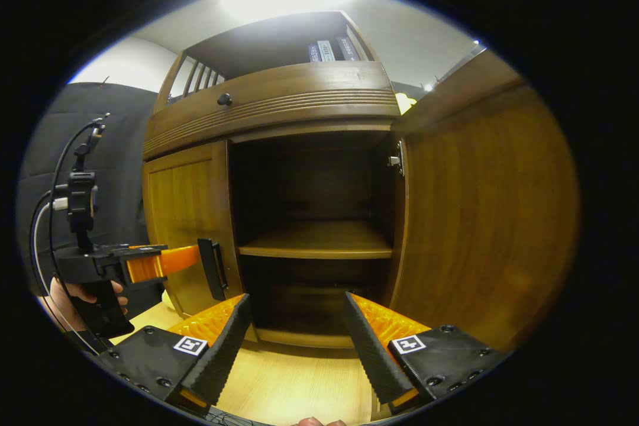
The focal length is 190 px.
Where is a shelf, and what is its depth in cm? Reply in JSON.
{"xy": [320, 239], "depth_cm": 35.2}
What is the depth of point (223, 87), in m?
0.241
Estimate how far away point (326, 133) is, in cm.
25.3
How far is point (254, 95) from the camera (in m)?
0.233
